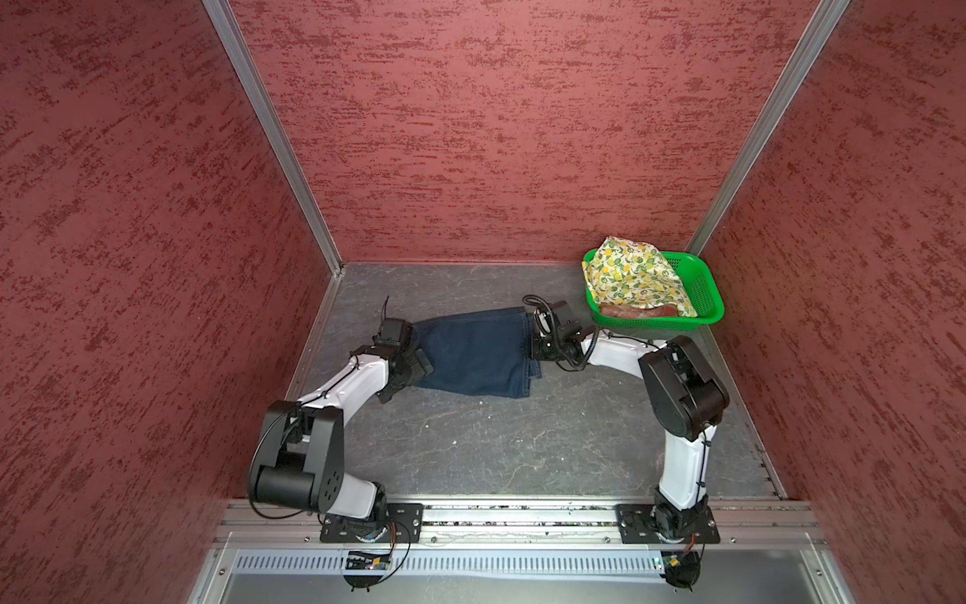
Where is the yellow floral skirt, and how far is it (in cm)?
(625, 274), 114.8 cm
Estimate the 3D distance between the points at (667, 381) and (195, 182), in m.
0.90
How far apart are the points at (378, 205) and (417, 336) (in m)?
0.51
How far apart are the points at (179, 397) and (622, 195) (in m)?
1.13
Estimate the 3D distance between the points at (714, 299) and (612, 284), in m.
0.28
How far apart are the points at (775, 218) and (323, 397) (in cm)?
104.8
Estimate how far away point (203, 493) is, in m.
0.70
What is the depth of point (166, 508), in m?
0.63
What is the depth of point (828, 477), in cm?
73.4
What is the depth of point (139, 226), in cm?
57.5
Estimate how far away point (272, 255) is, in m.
0.93
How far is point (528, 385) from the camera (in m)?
0.94
